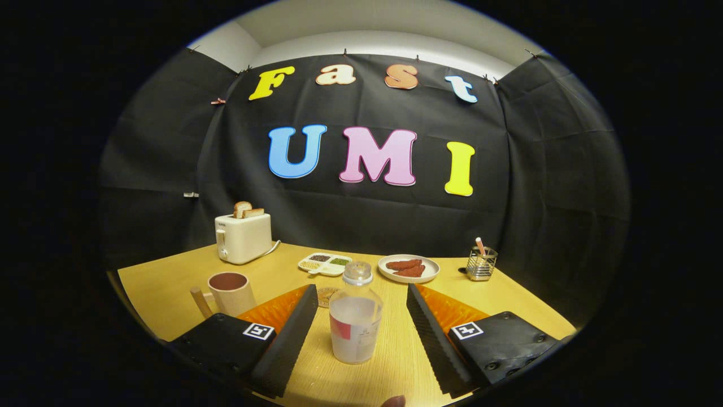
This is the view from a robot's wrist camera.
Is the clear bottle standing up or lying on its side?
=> The clear bottle is standing upright on the table.
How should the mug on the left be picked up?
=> Grip it by its handle and keep it level in case there is liquid inside.
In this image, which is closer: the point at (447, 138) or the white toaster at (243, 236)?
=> The white toaster at (243, 236).
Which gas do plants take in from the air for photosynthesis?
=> Carbon dioxide
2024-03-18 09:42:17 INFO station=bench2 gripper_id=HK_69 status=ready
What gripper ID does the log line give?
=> HK_69
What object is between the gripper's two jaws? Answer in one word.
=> Bottle
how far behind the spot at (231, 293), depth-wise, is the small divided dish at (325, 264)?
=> 315 millimeters.
